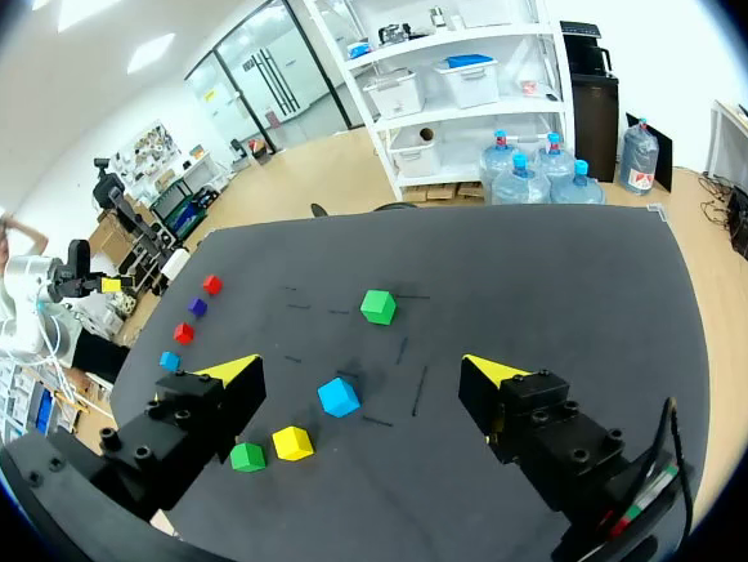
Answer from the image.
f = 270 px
Scanning upward from the bottom edge of the image, which of the green cube at 379,304 or the yellow cube at 292,444 do you hit first? the yellow cube
Viewing this image upside down (turned, not mirrored), which side of the red cube at 184,331 is the green cube at 379,304 on, right or left? left
Which fits the blank to make this false, closer to or farther from: 'the blue cube at 339,398 is ___ the camera than the red cube at 184,331'? farther from
A horizontal scan of the image sees the blue cube at 339,398 before the red cube at 184,331. At which edge, left or right, does the scan finish? left
If a printer prints this photo starting from its bottom edge, which of the green cube at 379,304 or the blue cube at 339,398 gets printed first? the blue cube
